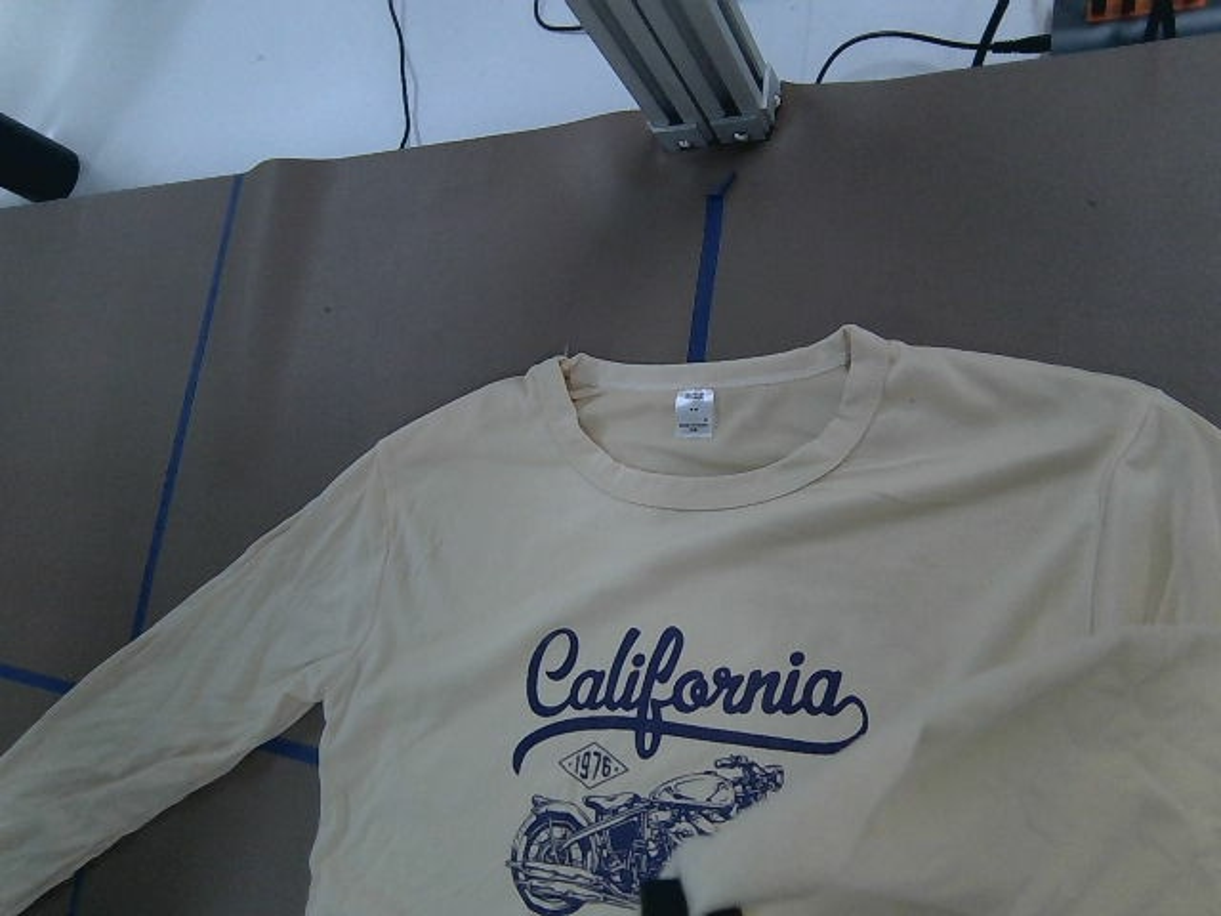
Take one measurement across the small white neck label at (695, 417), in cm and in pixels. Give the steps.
True size ≈ 2.6 cm
Edge pixels: (695, 390), (695, 437)
Size in pixels = 437 - 390 = 47 px
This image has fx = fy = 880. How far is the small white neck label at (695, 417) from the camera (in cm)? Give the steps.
Depth = focal length × true size / size in pixels = 880 × 2.6 / 47 = 48.7 cm
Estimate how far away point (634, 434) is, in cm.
48.2
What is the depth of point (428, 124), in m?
0.75
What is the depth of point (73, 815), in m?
0.60
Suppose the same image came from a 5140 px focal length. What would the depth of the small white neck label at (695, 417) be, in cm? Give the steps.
Depth = focal length × true size / size in pixels = 5140 × 2.6 / 47 = 284.3 cm
